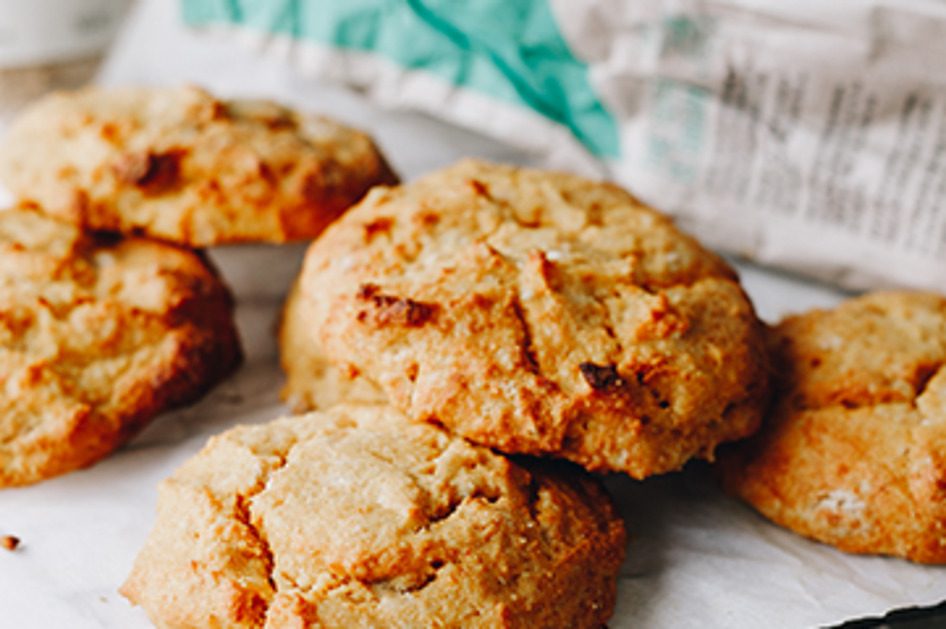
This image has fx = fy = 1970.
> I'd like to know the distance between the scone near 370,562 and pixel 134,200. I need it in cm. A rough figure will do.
10 centimetres
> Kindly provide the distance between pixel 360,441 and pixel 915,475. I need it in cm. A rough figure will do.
10 centimetres
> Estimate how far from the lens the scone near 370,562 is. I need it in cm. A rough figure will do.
32 centimetres
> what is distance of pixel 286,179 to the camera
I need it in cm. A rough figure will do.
39 centimetres
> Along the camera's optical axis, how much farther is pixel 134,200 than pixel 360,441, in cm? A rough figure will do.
5 centimetres
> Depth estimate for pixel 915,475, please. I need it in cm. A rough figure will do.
35 centimetres
